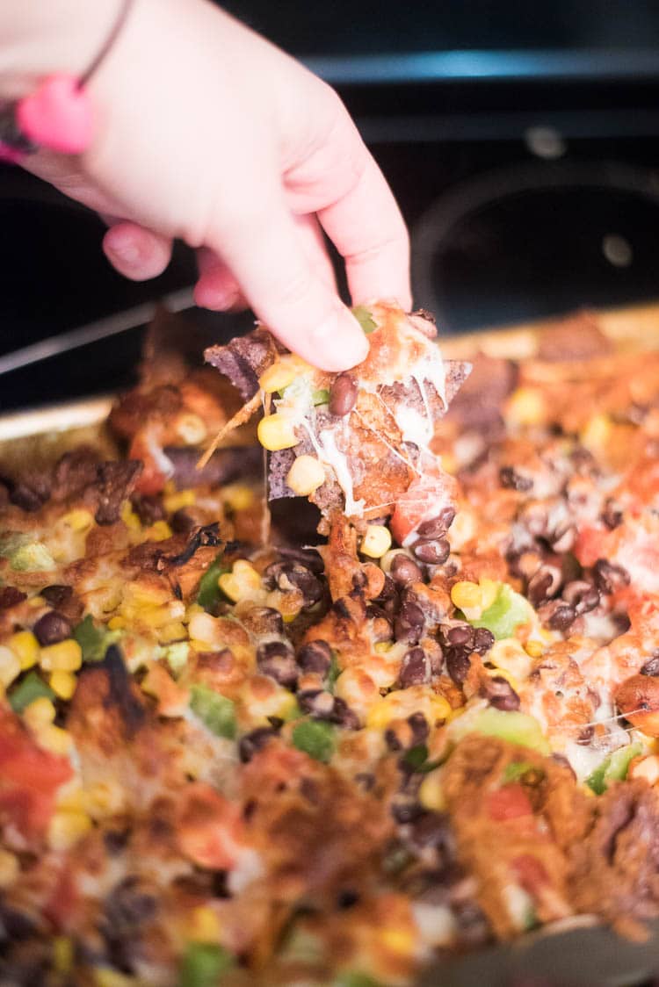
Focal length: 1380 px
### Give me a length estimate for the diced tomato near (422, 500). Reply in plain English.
The longest visible dimension of the diced tomato near (422, 500) is 1.9 centimetres.

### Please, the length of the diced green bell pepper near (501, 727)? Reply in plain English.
The span of the diced green bell pepper near (501, 727) along its longest direction is 1.9 centimetres.

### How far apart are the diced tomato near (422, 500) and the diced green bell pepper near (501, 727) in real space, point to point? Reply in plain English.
The actual distance between the diced tomato near (422, 500) and the diced green bell pepper near (501, 727) is close to 5.4 centimetres.

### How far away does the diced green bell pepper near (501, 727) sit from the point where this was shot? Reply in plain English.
Looking through the camera, the diced green bell pepper near (501, 727) is about 29.0 centimetres away.

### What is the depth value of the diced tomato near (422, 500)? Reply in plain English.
From where the picture was taken, the diced tomato near (422, 500) is about 31.1 centimetres away.

